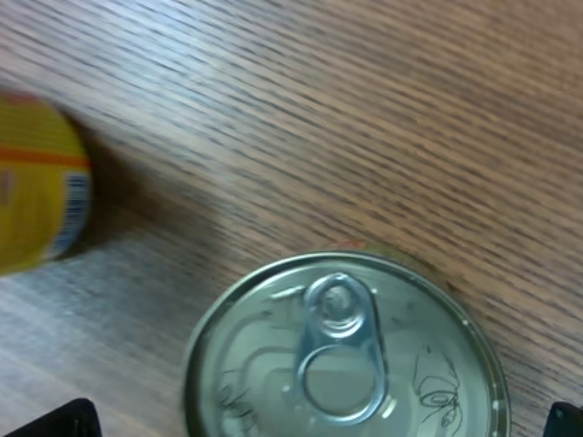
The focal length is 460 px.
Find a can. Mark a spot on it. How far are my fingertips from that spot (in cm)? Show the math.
Where the fingertips would meet: pixel (320, 423), depth ≈ 9.5 cm
Can: pixel (346, 396), depth ≈ 10.6 cm
Forward = object depth - fingertip depth = 10.6 - 9.5 = 1.1 cm
Right of the fingertips ≈ 0.6 cm
Down from the fingertips ≈ -0.2 cm
Straight-line distance = √(forward² + right² + down²) = √(1.1² + 0.6² + (-0.2)²) = 1.3 cm
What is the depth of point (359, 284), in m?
0.103
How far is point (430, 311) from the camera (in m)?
0.102
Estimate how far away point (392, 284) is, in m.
0.102
